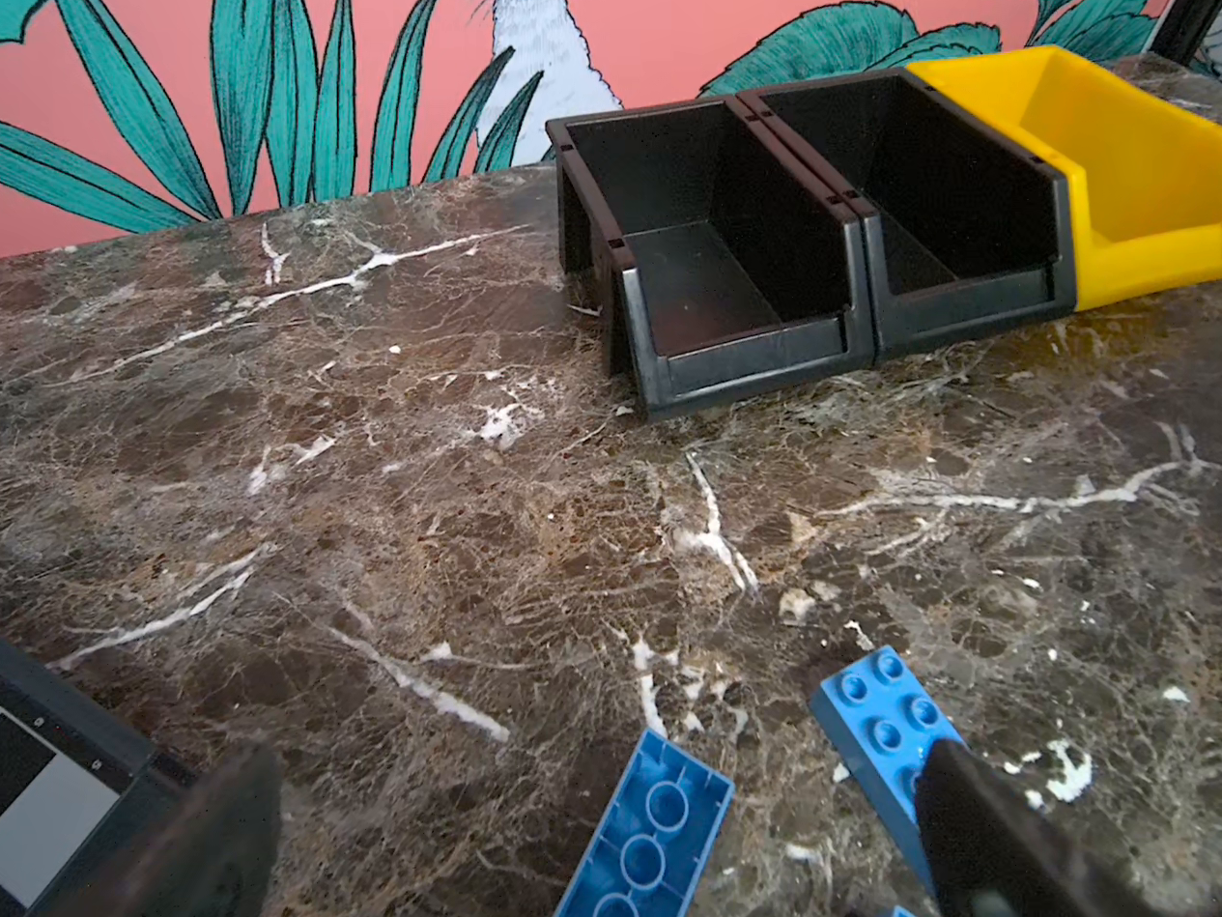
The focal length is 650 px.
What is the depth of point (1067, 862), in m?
0.07
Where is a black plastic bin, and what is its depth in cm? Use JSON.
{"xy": [709, 228], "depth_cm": 44.1}
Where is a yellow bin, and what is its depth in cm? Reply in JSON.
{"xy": [1160, 176], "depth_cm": 38.9}
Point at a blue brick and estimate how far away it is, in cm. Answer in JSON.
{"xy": [876, 711], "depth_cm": 22.1}
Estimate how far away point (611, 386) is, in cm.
34.9
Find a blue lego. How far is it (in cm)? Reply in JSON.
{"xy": [625, 901], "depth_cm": 18.6}
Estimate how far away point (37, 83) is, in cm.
40.8
